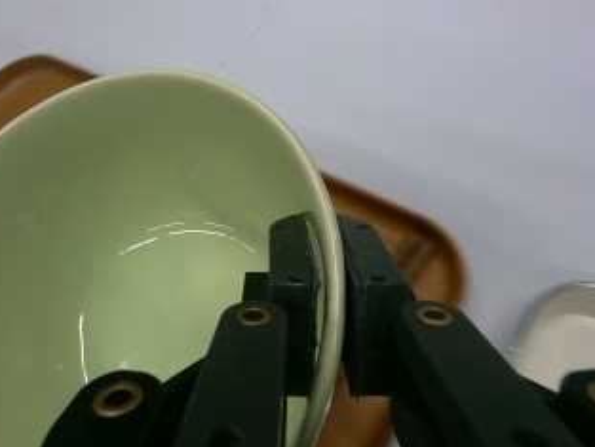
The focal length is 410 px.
[request] what depth is the bowl at [99, 282] at
No need to be exact.
[reply] In camera coordinates, the bowl at [99, 282] has a depth of 5 inches.
[request] Can you tell if the spot at pixel [143, 267] is more than 9 inches away from the camera?
[reply] no
[request] How far off is the spot at pixel [101, 345] from whoever took this picture? No need to be exact.
[reply] Seen from the camera, the spot at pixel [101, 345] lies at a depth of 5 inches.
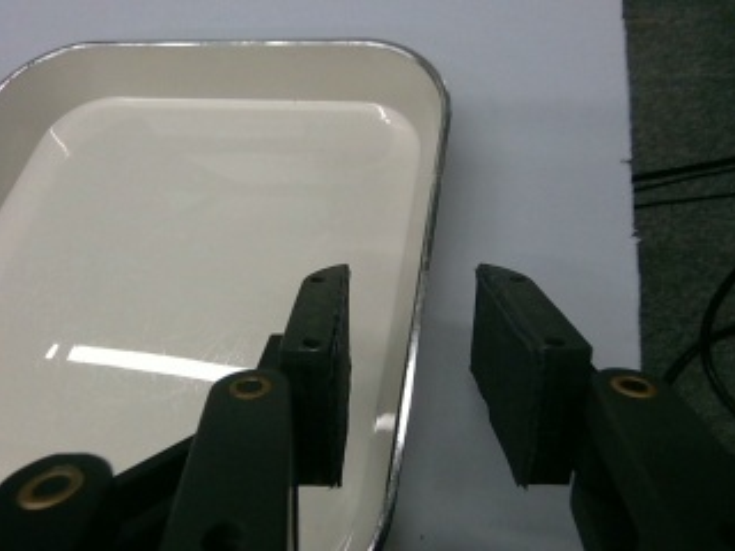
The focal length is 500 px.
[request] what depth is the spot at pixel [465, 189] at
No need to be exact.
[reply] In camera coordinates, the spot at pixel [465, 189] has a depth of 5 inches.
[request] Can you tell if the spot at pixel [497, 366] is more than 7 inches away from the camera?
[reply] no
[request] How far off is the white tray at [171, 230] from whoever took this picture? No need to be exact.
[reply] Seen from the camera, the white tray at [171, 230] lies at a depth of 6 inches.
